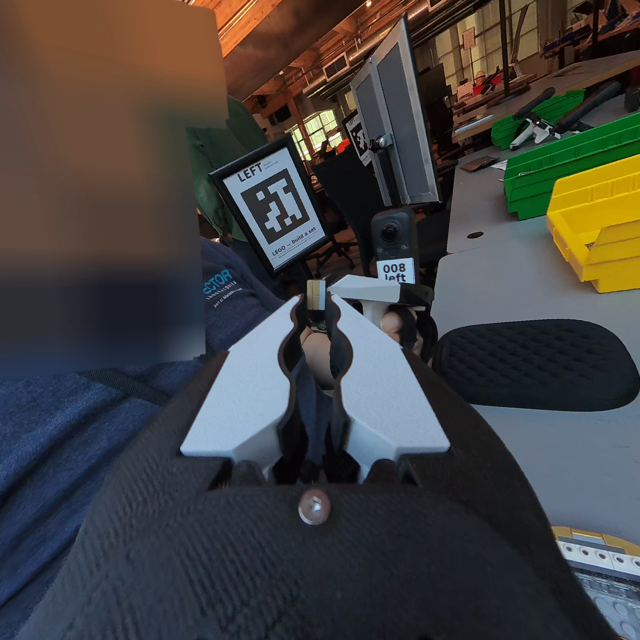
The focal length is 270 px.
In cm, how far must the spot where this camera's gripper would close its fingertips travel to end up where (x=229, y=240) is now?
86.1

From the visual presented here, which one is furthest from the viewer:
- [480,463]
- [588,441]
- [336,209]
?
[336,209]

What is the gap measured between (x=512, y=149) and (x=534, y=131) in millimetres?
83

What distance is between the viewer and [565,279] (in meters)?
0.41

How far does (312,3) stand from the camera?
377.0 centimetres

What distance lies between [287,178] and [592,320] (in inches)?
28.19

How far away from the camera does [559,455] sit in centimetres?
23.8

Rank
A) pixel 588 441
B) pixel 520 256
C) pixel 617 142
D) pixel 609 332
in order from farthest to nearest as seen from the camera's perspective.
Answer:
pixel 617 142 > pixel 520 256 > pixel 609 332 > pixel 588 441

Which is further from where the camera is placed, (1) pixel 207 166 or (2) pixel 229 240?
(2) pixel 229 240

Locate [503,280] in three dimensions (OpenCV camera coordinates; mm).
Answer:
(318, -69, 464)

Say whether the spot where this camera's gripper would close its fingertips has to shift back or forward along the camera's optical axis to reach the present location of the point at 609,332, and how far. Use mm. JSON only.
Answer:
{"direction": "forward", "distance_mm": 137}

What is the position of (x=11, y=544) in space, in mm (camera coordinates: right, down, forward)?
(-175, 127, 152)

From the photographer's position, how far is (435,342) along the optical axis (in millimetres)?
257

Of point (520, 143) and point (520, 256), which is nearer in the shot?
point (520, 256)

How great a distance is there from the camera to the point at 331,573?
42mm

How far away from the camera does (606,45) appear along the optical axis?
3543 millimetres

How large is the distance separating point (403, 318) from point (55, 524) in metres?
0.26

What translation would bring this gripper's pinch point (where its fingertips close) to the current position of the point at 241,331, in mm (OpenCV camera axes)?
(-89, 27, 156)

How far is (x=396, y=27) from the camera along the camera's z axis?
1.527 ft

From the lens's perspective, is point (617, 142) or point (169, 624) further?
point (617, 142)

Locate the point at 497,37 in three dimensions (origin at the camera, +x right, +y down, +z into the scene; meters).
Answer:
(3.050, -4.854, 4.613)

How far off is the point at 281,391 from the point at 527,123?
5.136 ft

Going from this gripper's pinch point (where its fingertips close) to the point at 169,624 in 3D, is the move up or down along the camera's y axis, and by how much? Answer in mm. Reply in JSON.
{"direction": "down", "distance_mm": 56}

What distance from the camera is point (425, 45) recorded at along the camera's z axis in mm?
4980

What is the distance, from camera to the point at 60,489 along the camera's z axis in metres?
0.17

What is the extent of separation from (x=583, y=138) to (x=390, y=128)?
46.3cm

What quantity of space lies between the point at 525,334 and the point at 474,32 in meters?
7.09
